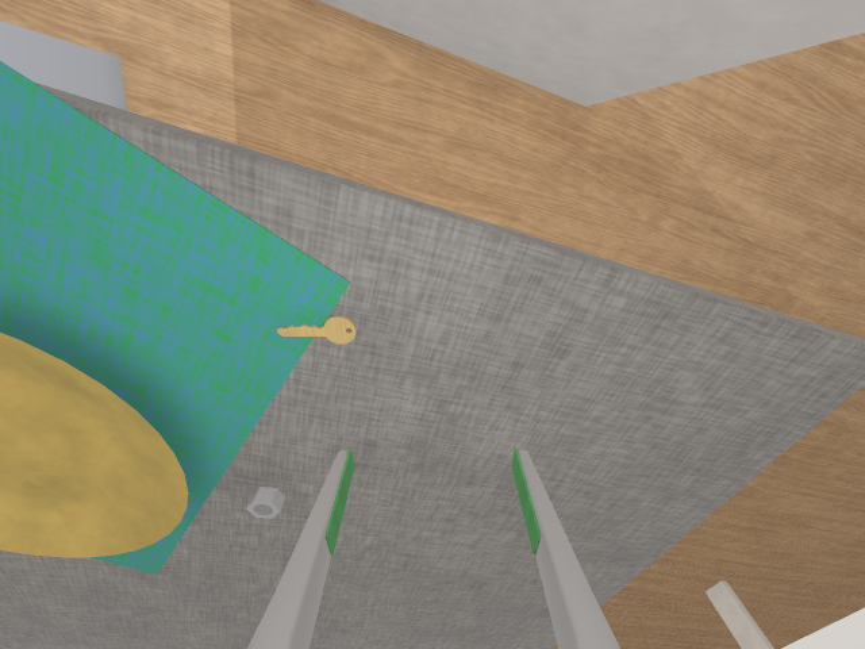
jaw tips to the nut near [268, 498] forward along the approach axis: 3.4 inches.
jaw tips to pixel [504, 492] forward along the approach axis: 4.1 inches.
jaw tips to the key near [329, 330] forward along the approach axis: 3.7 inches.
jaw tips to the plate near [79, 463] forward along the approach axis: 3.4 inches.
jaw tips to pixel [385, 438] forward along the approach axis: 3.9 inches.
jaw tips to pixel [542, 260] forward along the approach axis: 4.0 inches.
